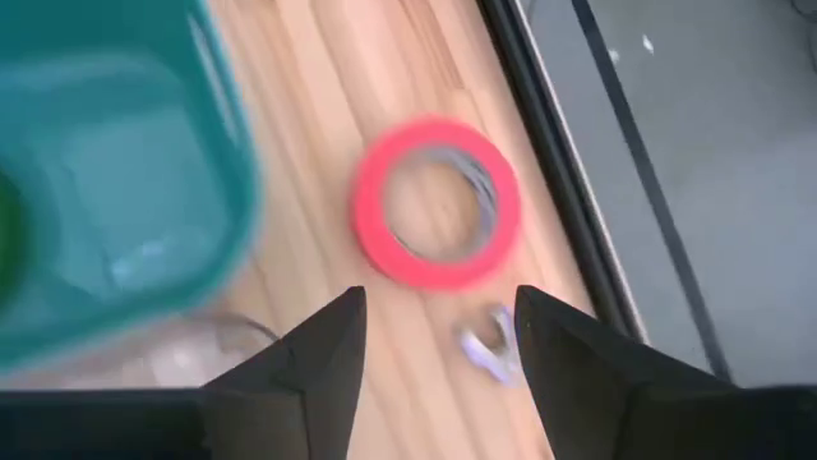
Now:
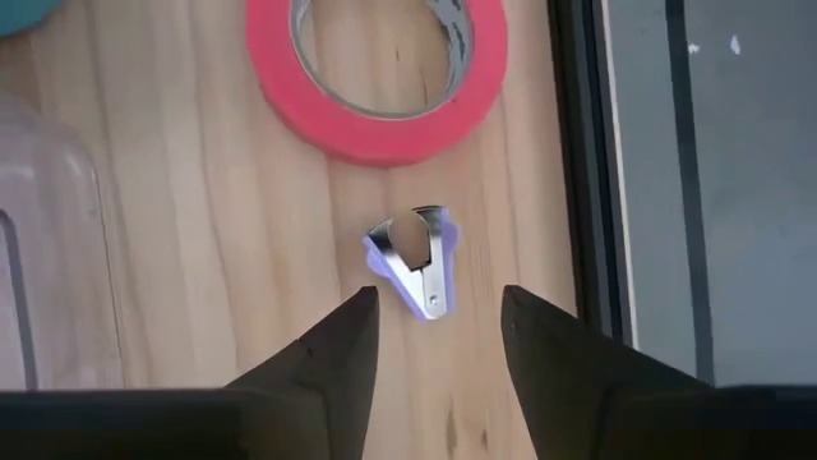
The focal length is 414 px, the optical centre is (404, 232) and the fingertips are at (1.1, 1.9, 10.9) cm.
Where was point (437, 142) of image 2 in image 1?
[491, 267]
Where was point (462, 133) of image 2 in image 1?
[503, 258]
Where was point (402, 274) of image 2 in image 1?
[491, 359]
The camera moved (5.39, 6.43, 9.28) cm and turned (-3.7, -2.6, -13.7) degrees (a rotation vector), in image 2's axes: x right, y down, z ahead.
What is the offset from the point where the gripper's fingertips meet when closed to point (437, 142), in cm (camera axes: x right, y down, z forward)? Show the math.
Match in image 1: (491, 267)
Lens distortion: small
Without the rotation = (491, 267) rotated by (3.7, 2.6, 13.7) degrees = (502, 263)
Shift in y = 263 - 142 = 121 px
Pixels from centre = 263 - 232 = 31 px
Depth = (focal length * move down - pixels from centre * move ahead) / shift = (414 * 6.43 - 31 * 9.28) / 121 = (2662.02 - 287.68) / 121 = 2374.34 / 121 = 19.6 cm
Right of the camera = (x - centre x) * depth / focal length = (437 - 404) * 19.6 / 414 = 1.6 cm
Down from the camera = (y - centre y) * depth / focal length = (142 - 232) * 19.6 / 414 = -4.3 cm
From the fingertips = (right, down, depth) - fingertips = (1.6, -4.3, 19.6) - (1.1, 1.9, 10.9) = (0.5, -6.2, 8.7) cm
Between the fingers? no
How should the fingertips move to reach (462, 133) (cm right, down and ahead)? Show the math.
Match in image 1: (503, 258)
Lens distortion: small
Without the rotation = (503, 258) rotated by (3.7, 2.6, 13.7) degrees = (517, 257)
Shift in y = 257 - 133 = 124 px
Pixels from centre = 257 - 232 = 25 px
Depth = (focal length * move down - pixels from centre * move ahead) / shift = (414 * 6.43 - 25 * 9.28) / 124 = (2662.02 - 232) / 124 = 2430.02 / 124 = 19.6 cm
Right of the camera = (x - centre x) * depth / focal length = (462 - 404) * 19.6 / 414 = 2.7 cm
Down from the camera = (y - centre y) * depth / focal length = (133 - 232) * 19.6 / 414 = -4.7 cm
From the fingertips = (right, down, depth) - fingertips = (2.7, -4.7, 19.6) - (1.1, 1.9, 10.9) = (1.6, -6.6, 8.7) cm
Between the fingers? no
